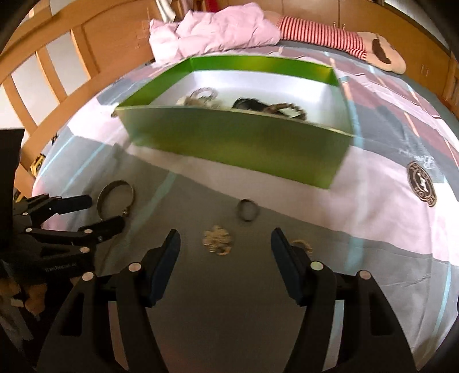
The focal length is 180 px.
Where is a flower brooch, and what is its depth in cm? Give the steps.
Location: (217, 240)
Endpoints: (203, 235), (232, 245)
Span in the image = sqrt((232 - 203)**2 + (245 - 235)**2) = 31 px
Actual span ~ 2.6 cm
Depth = focal length * actual span / span in the image = 180 * 2.6 / 31 = 15.1 cm
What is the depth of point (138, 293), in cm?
5.6
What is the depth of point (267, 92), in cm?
28.5
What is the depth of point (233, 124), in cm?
14.5
